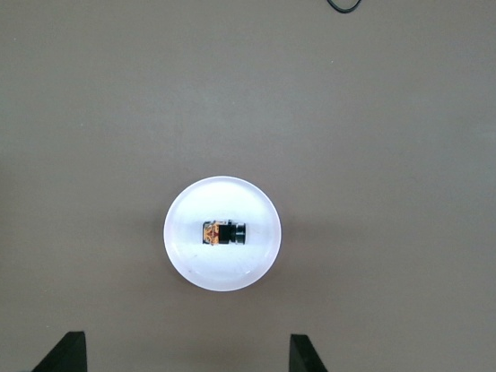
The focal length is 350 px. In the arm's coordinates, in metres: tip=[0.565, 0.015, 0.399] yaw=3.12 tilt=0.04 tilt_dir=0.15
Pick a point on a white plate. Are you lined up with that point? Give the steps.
White plate: pixel (218, 268)
Where the gripper would land: (213, 226)
Gap right in the picture: about 0.005 m
Gap up in the picture: about -0.074 m
Picture right, in the arm's axes = (cos(yaw), sin(yaw)) = (cos(3.12), sin(3.12)) = (-1.000, 0.022)
Picture up, in the arm's axes = (-sin(yaw), cos(yaw)) = (-0.022, -1.000)
Move = gap right * picture right + gap up * picture up = 0.005 * (-1.000, 0.022) + (-0.074) * (-0.022, -1.000) = (-0.003, 0.074) m
Target = tip + move = (0.565, 0.015) + (-0.003, 0.074) = (0.562, 0.089) m
Distance to move = sqrt((-0.003)^2 + 0.074^2) = 0.074 m
Lined up (within 0.02 m)? 0.074 >= 0.02, so no
